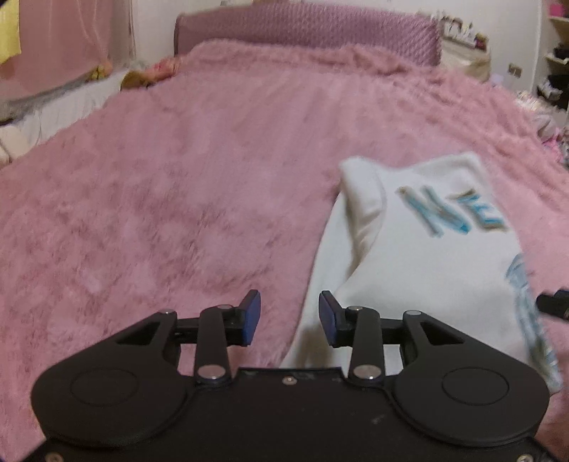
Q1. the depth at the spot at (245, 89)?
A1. Around 29.6 inches.

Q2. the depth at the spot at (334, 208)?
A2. Around 11.2 inches.

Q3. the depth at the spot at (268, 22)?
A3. Around 55.5 inches.

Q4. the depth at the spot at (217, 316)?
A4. Around 3.8 inches.

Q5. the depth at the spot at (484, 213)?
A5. Around 9.4 inches.

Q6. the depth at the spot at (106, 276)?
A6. Around 8.7 inches.

